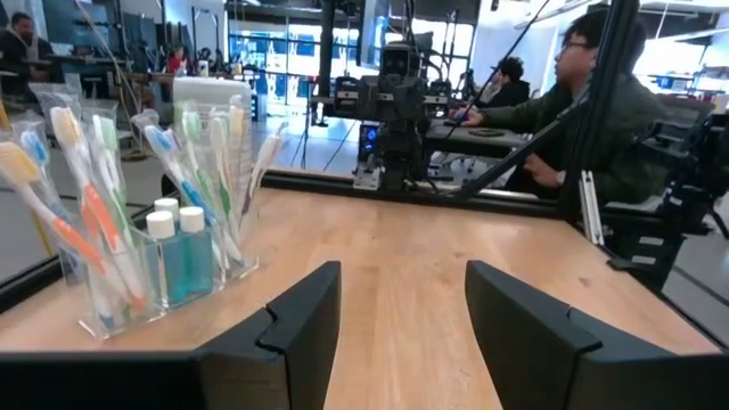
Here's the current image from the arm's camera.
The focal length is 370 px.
how far to the slim toothbrush seen at (66, 126) from the fingertips
[m] Format: JSON
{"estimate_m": 0.334}
For alignment with the white cap seen at (161, 223), is a rightward move of the end effector required? Format: JSON
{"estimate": false}
Forward gap along the gripper's axis between gripper tips and the white cap seen at (161, 223)? [m] Format: JSON
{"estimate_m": 0.219}
